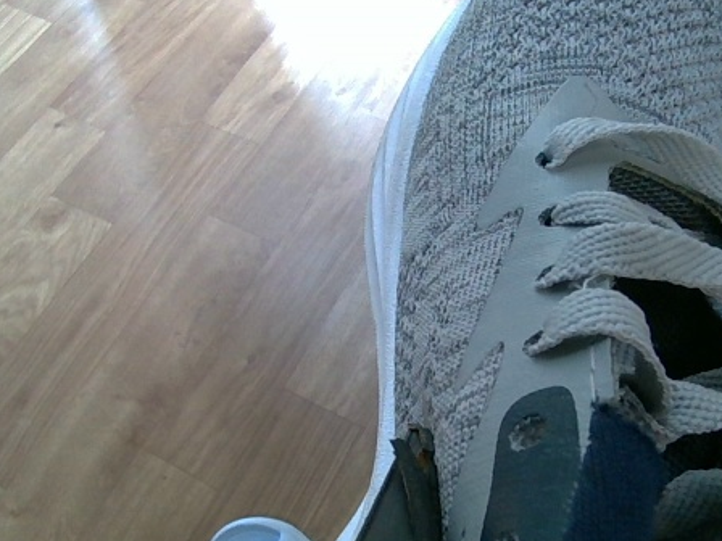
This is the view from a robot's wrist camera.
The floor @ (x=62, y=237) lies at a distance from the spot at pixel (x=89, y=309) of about 4.5 inches.
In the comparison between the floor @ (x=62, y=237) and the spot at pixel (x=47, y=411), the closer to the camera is the spot at pixel (x=47, y=411).
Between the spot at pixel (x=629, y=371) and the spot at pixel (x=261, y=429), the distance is 24.8 inches.
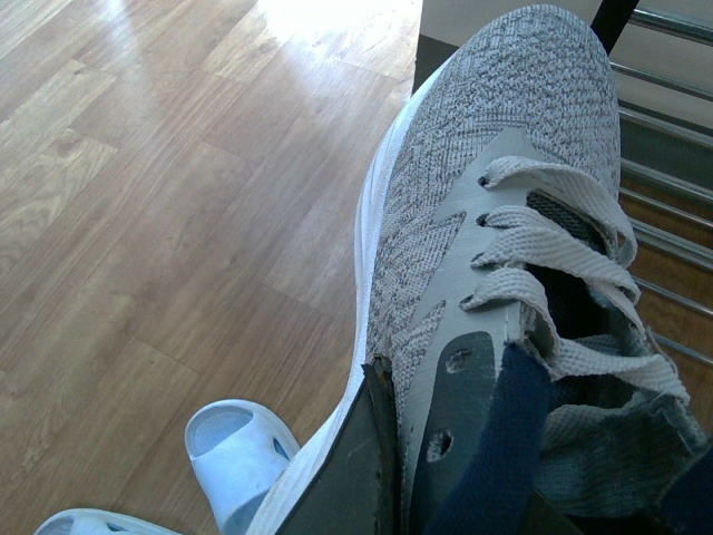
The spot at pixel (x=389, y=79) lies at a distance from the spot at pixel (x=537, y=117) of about 29.3 inches.
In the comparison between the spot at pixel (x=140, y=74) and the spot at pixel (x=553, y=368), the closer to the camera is the spot at pixel (x=553, y=368).
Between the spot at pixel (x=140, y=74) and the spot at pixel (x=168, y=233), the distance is 15.0 inches.
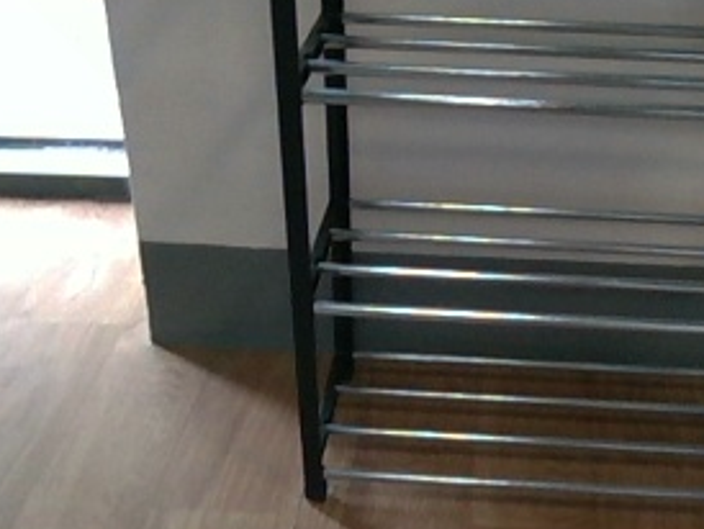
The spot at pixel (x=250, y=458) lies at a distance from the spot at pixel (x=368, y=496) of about 4.8 inches.
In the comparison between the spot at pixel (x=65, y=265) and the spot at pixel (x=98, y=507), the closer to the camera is the spot at pixel (x=98, y=507).
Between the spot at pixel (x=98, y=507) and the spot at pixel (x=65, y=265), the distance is 17.0 inches.
